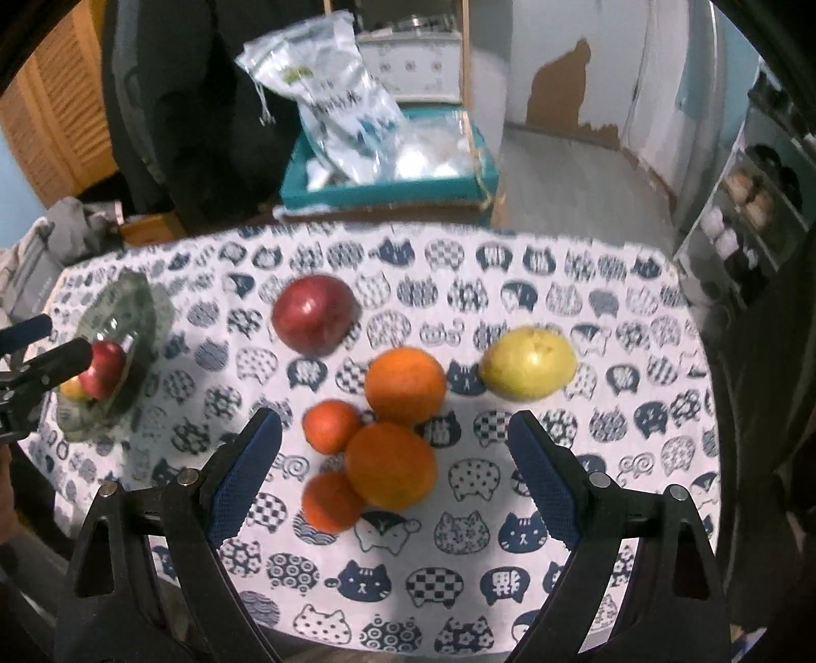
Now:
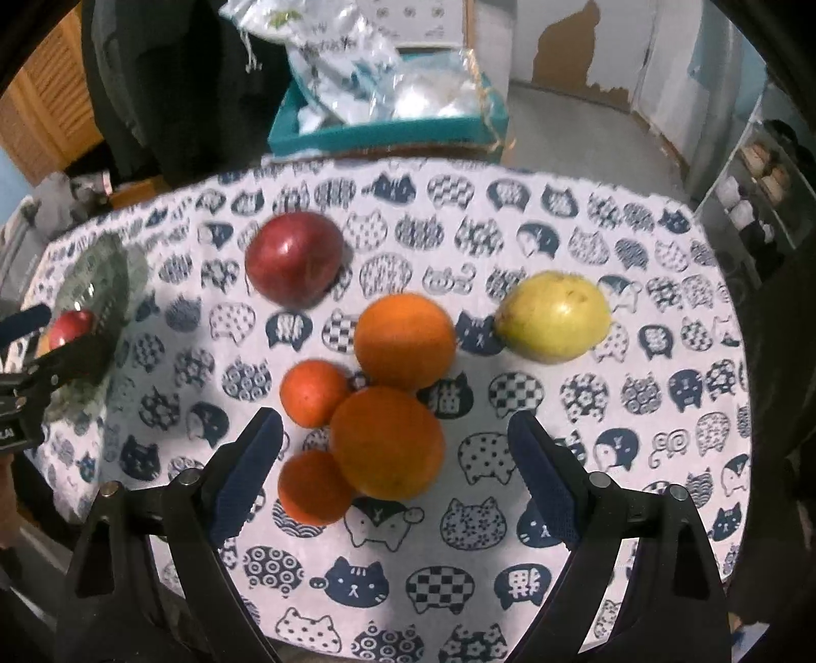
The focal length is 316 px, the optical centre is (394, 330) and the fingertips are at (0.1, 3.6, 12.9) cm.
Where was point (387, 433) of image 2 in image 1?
[391, 457]
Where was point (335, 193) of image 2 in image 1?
[345, 255]
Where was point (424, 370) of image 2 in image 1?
[420, 408]
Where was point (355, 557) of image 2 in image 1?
[363, 560]
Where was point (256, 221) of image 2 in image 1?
[275, 275]
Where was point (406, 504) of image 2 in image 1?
[405, 517]
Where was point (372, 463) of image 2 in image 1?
[378, 481]
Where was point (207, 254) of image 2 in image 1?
[231, 302]
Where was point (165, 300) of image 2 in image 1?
[194, 342]
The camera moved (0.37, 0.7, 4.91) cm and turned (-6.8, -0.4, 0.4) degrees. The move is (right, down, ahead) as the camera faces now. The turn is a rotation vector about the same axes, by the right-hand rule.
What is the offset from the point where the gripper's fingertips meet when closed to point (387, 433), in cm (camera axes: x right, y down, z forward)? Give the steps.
Match in image 1: (391, 457)
Lens distortion: too large to triangulate
Estimated depth ≈ 14.7 cm
Right of the camera ≈ -0.3 cm
Down from the camera ≈ 5.0 cm
Offset = (right, down, depth) − fingertips = (-0.3, 5.0, 14.7) − (0.1, 3.6, 12.9) = (-0.4, 1.4, 1.8) cm
Between the fingers? maybe
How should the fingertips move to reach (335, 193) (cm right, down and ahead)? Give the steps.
Match in image 1: (345, 255)
Lens distortion: too large to triangulate
Estimated depth ≈ 26.3 cm
Right of the camera ≈ -5.4 cm
Down from the camera ≈ -12.4 cm
Offset = (right, down, depth) − fingertips = (-5.4, -12.4, 26.3) − (0.1, 3.6, 12.9) = (-5.5, -16.0, 13.4) cm
Between the fingers? no
